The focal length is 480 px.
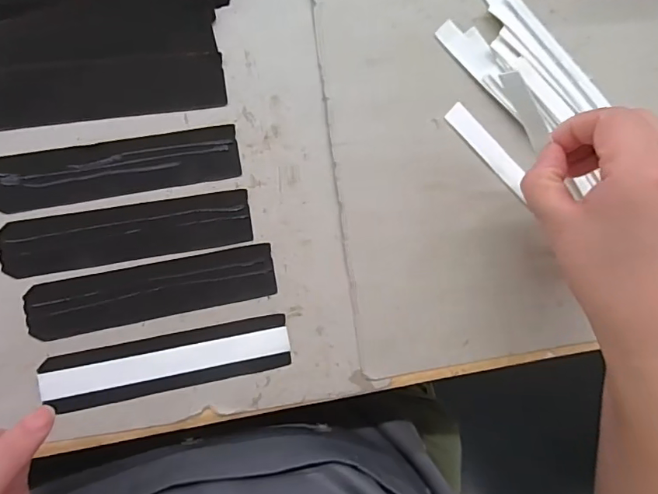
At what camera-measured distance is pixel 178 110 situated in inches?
11.07

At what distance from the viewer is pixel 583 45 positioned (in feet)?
1.170

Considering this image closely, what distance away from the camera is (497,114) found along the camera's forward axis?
1.087 ft

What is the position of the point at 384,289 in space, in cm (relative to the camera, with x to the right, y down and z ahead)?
(3.4, 2.7, 30.6)

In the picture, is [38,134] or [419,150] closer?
[38,134]

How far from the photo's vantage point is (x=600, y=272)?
255 mm

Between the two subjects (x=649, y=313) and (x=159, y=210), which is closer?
(x=649, y=313)

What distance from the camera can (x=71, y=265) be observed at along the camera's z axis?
0.847ft

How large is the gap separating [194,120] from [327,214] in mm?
99

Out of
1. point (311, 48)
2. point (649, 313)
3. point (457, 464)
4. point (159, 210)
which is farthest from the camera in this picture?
point (457, 464)

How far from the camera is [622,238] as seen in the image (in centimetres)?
24.5

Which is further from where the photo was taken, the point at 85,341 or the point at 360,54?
the point at 360,54

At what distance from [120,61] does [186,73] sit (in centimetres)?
3.9

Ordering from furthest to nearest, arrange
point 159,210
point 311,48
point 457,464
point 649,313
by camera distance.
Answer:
point 457,464 > point 311,48 > point 159,210 > point 649,313

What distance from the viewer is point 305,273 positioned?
296mm

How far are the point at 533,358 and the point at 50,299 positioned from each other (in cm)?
30.2

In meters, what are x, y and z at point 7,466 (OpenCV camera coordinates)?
(-0.136, 0.093, 0.192)

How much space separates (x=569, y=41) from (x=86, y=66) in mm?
321

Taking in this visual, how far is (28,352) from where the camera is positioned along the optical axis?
0.253 m

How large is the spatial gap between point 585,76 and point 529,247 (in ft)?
0.412

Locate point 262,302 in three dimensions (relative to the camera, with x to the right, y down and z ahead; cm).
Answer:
(-4.0, 3.3, 28.8)

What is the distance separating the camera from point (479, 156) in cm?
32.5

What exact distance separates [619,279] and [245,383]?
0.666 feet
